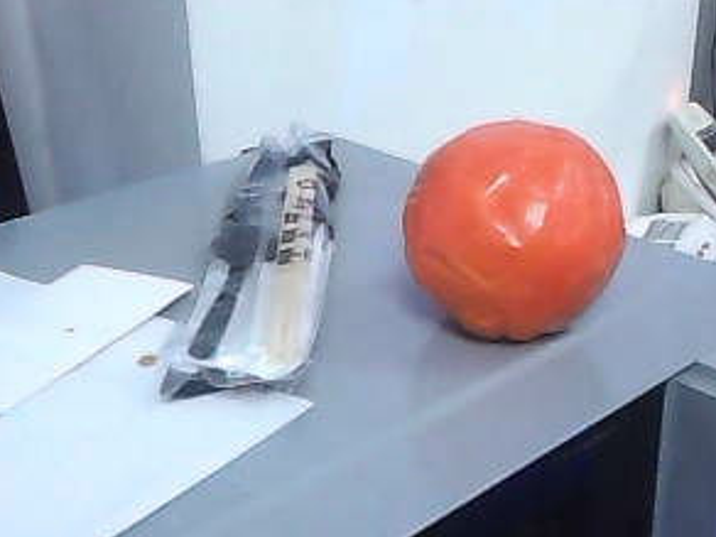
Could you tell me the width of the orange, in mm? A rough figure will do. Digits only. 73
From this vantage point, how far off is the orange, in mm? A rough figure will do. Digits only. 351
